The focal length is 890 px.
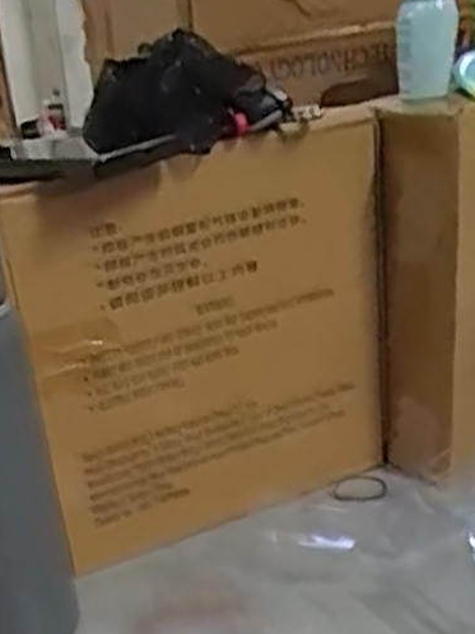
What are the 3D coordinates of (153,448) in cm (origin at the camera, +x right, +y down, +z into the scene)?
(-5.9, 9.3, 62.3)

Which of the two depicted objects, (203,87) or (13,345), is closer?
(13,345)

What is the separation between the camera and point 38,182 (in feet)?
1.750

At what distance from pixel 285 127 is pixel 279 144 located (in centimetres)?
1.1

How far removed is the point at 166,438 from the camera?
62.6 cm

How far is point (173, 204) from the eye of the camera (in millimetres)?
595

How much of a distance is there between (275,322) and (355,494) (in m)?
0.152

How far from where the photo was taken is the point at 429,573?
0.592m

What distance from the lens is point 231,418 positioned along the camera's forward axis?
2.141 feet

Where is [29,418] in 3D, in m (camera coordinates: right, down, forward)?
(-0.122, 0.059, 0.515)

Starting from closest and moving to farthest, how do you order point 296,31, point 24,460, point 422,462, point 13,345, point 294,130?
point 13,345
point 24,460
point 294,130
point 422,462
point 296,31

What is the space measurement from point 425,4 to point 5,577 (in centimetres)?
47.5

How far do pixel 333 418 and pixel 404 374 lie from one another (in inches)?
2.44

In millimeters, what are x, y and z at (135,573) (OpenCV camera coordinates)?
(-72, 182, 613)

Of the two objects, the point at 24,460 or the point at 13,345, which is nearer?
the point at 13,345

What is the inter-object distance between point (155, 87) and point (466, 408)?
31.1 centimetres

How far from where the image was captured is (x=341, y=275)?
0.675m

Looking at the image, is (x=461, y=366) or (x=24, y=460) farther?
(x=461, y=366)

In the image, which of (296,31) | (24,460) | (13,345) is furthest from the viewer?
(296,31)

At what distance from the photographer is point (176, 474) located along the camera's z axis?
0.636 meters

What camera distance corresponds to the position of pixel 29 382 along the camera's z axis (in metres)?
0.497

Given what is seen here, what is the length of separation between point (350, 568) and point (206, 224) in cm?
24.7

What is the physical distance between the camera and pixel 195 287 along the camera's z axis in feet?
2.013
